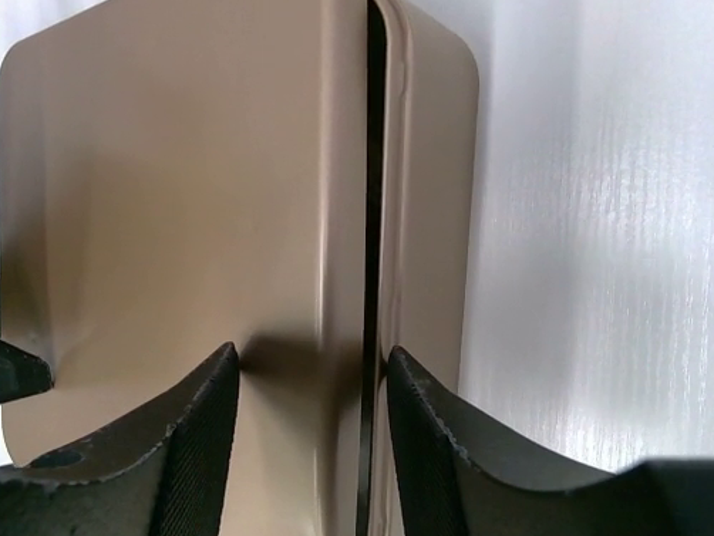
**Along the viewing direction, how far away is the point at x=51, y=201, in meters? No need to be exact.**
Roughly 0.20 meters.

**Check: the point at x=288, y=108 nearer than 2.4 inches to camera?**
No.

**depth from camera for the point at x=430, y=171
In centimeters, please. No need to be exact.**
Roughly 16 centimeters.

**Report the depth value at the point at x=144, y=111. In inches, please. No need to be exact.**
Roughly 7 inches.

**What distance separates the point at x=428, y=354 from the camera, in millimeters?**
Roughly 169 millimeters.

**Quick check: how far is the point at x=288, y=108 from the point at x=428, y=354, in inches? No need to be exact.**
Roughly 3 inches.

